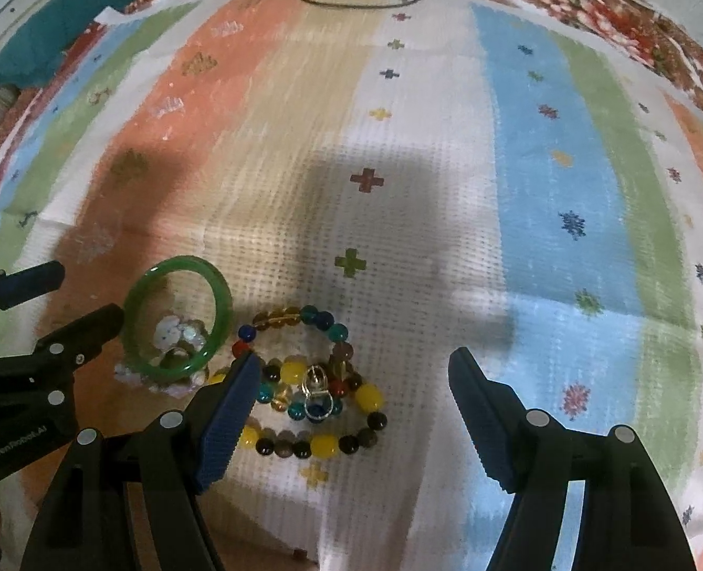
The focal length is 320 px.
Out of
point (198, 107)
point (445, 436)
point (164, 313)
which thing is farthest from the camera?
point (198, 107)

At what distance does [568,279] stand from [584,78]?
0.272 m

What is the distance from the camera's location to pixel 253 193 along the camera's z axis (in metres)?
0.188

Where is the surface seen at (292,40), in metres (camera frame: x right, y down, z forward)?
(-0.059, -0.233, 0.240)

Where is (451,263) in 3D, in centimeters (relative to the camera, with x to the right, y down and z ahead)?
(5.4, -1.2, 16.8)

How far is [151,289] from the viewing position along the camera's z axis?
0.171 m

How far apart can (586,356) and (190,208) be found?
0.855ft

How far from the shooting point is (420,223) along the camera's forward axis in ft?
0.581

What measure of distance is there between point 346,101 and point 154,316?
0.643 feet

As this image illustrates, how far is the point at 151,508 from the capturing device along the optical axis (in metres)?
0.044

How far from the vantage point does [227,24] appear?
0.258 metres

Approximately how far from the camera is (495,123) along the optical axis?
8.00 inches

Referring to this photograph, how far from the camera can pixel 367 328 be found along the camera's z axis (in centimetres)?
16.1

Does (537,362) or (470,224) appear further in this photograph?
(470,224)

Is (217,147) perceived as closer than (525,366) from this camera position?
No

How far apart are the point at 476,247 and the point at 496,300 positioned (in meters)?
0.032

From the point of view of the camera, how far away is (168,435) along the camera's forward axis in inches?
2.60
